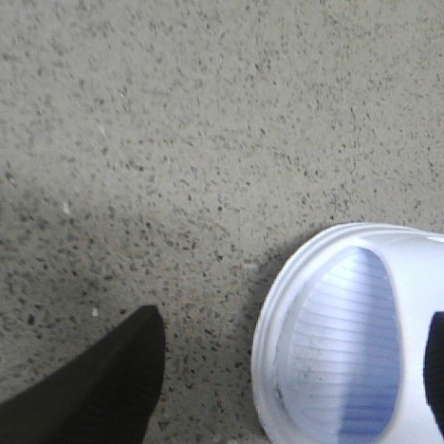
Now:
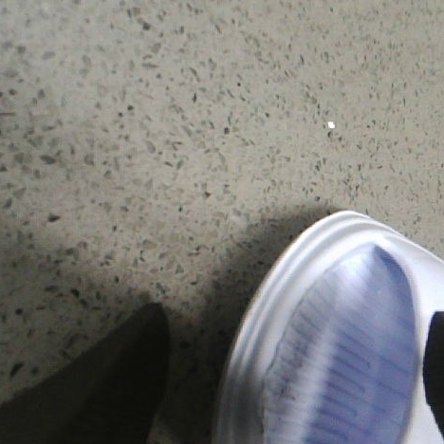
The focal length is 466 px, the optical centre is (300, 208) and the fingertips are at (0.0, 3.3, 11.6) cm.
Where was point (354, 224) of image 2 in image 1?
[333, 236]
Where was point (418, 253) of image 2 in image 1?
[398, 238]
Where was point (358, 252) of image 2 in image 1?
[343, 257]
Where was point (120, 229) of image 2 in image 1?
[167, 303]
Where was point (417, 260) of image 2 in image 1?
[393, 245]
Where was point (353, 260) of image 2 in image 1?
[341, 265]
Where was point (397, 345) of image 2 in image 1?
[387, 328]
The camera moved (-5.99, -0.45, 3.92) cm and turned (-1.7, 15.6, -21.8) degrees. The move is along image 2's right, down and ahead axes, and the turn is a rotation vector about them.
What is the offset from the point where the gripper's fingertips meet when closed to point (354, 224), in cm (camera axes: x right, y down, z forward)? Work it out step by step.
Match in image 1: (333, 236)
Lens distortion: small
Corrected for the turn = (333, 236) rotated by (1.7, -15.6, 21.8) degrees = (197, 209)
Shift in x = 197 - 354 = -157 px
Pixels from centre = 197 - 300 = -103 px
Depth = (focal length * move right - pixels from centre * move ahead) / shift = (466 * (-5.99) - (-103) * 3.92) / (-157) = (-2791.34 - (-403.76)) / (-157) = -2387.58 / (-157) = 15.2 cm
Right of the camera = (x - centre x) * depth / focal length = (354 - 300) * 15.2 / 466 = 1.8 cm
Down from the camera = (y - centre y) * depth / focal length = (224 - 208) * 15.2 / 466 = 0.5 cm
Offset = (right, down, depth) - fingertips = (1.8, 0.5, 15.2) - (0.0, 3.3, 11.6) = (1.8, -2.8, 3.6) cm
Between the fingers? no
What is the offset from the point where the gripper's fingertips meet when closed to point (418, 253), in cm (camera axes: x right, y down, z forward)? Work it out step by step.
Match in image 1: (398, 238)
Lens distortion: small
Corrected for the turn = (398, 238) rotated by (1.7, -15.6, 21.8) degrees = (257, 234)
Shift in x = 257 - 418 = -161 px
Pixels from centre = 257 - 300 = -43 px
Depth = (focal length * move right - pixels from centre * move ahead) / shift = (466 * (-5.99) - (-43) * 3.92) / (-161) = (-2791.34 - (-168.56)) / (-161) = -2622.78 / (-161) = 16.3 cm
Right of the camera = (x - centre x) * depth / focal length = (418 - 300) * 16.3 / 466 = 4.1 cm
Down from the camera = (y - centre y) * depth / focal length = (253 - 208) * 16.3 / 466 = 1.6 cm
Offset = (right, down, depth) - fingertips = (4.1, 1.6, 16.3) - (0.0, 3.3, 11.6) = (4.1, -1.7, 4.7) cm
Between the fingers? no
